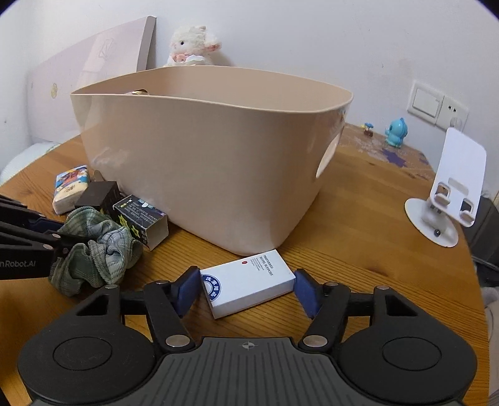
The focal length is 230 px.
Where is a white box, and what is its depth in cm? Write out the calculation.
Pixel: (249, 282)
Endpoints: (206, 295), (290, 269)
Size in pixels = √((290 − 206)² + (295 − 269)²) = 88 px
True size ≈ 5.4 cm
Distance = focal length × true size ÷ size in pixels = 230 × 5.4 ÷ 88 = 14.1 cm
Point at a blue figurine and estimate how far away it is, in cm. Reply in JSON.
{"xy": [396, 133], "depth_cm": 41.3}
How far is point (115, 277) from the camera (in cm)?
13.2
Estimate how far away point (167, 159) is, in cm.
13.9
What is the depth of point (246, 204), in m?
0.136
